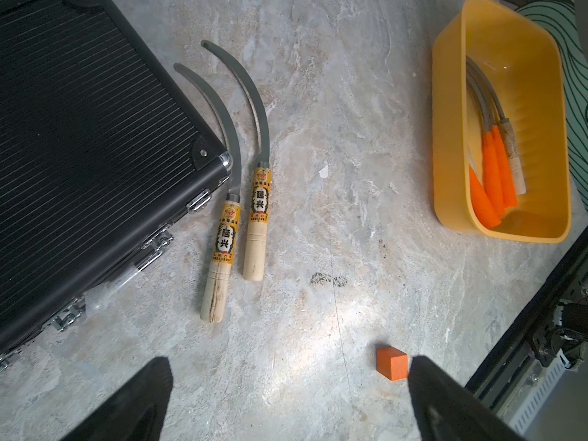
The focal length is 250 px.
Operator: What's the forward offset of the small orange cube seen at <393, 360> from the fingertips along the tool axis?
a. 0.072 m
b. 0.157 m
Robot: b. 0.157 m
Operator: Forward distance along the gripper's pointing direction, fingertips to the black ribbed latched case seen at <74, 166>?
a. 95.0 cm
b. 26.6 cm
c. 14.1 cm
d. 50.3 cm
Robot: c. 14.1 cm
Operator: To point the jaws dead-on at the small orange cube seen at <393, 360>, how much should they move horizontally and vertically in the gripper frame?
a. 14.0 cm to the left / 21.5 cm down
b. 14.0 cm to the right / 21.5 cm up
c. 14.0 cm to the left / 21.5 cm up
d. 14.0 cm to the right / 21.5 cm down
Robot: d. 14.0 cm to the right / 21.5 cm down
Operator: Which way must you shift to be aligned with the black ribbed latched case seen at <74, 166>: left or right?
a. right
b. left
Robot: b. left
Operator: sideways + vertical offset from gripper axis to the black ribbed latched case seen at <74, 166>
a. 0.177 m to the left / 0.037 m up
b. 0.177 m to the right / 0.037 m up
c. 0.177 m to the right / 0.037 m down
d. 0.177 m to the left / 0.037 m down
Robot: a. 0.177 m to the left / 0.037 m up
